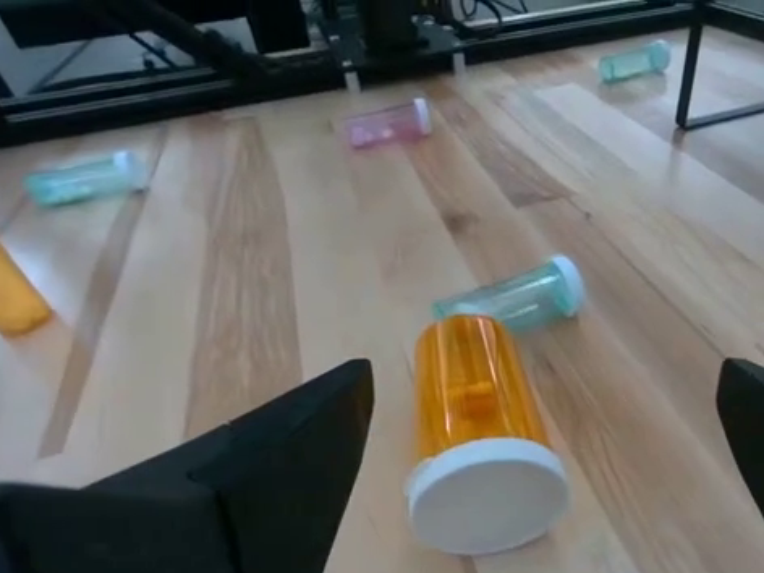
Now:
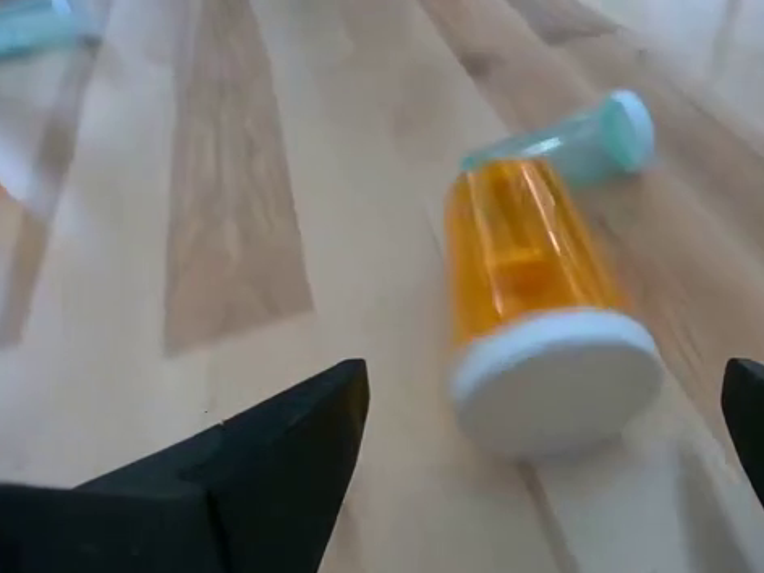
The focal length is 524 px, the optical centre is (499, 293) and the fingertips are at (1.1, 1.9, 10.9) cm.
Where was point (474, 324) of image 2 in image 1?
[430, 441]
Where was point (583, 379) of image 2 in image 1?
[508, 490]
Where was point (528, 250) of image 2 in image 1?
[476, 385]
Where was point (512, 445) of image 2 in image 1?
[455, 542]
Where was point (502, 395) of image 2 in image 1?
[447, 500]
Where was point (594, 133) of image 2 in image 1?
[540, 287]
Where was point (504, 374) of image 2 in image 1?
[448, 484]
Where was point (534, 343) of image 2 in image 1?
[471, 461]
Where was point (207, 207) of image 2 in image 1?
[226, 340]
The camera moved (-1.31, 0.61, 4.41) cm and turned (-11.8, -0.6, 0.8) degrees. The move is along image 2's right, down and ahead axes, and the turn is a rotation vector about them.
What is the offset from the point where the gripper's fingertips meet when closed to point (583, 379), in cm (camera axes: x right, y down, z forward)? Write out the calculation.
Match in image 1: (508, 490)
Lens distortion: small
Corrected for the turn = (508, 490) rotated by (11.8, 0.6, -0.8) degrees = (515, 374)
Shift in x = 515 − 583 = -68 px
Pixels from centre = 515 − 499 = 16 px
Depth = (focal length × move right − pixels from centre × move ahead) / shift = (524 × (-1.31) − 16 × 4.41) / (-68) = (-686.44 − 70.56) / (-68) = -757 / (-68) = 11.1 cm
Right of the camera = (x − centre x) × depth / focal length = (583 − 499) × 11.1 / 524 = 1.8 cm
Down from the camera = (y − centre y) × depth / focal length = (379 − 293) × 11.1 / 524 = 1.8 cm
From the fingertips = (right, down, depth) − fingertips = (1.8, 1.8, 11.1) − (1.1, 1.9, 10.9) = (0.7, -0.1, 0.2) cm
Is that point where the fingertips would close? yes
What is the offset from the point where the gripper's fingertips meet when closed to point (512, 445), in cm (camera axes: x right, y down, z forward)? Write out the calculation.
Match in image 1: (455, 542)
Lens distortion: small
Corrected for the turn = (455, 542) rotated by (11.8, 0.6, -0.8) degrees = (466, 420)
Shift in x = 466 − 512 = -46 px
Pixels from centre = 466 − 499 = -33 px
Depth = (focal length × move right − pixels from centre × move ahead) / shift = (524 × (-1.31) − (-33) × 4.41) / (-46) = (-686.44 − (-145.53)) / (-46) = -540.91 / (-46) = 11.8 cm
Right of the camera = (x − centre x) × depth / focal length = (512 − 499) × 11.8 / 524 = 0.3 cm
Down from the camera = (y − centre y) × depth / focal length = (445 − 293) × 11.8 / 524 = 3.4 cm
From the fingertips = (right, down, depth) − fingertips = (0.3, 3.4, 11.8) − (1.1, 1.9, 10.9) = (-0.8, 1.5, 0.9) cm
Is that point where the fingertips would close? maybe
